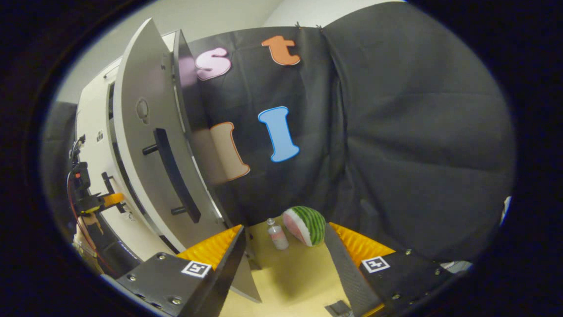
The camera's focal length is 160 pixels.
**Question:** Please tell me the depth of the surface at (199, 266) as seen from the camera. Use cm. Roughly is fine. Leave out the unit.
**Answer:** 6

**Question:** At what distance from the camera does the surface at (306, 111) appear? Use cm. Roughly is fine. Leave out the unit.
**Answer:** 78

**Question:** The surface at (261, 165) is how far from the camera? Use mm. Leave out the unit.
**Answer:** 747

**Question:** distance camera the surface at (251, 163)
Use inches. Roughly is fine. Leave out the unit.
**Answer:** 29

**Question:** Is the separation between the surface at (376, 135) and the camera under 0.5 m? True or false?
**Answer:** false

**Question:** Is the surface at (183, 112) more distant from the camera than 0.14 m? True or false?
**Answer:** true

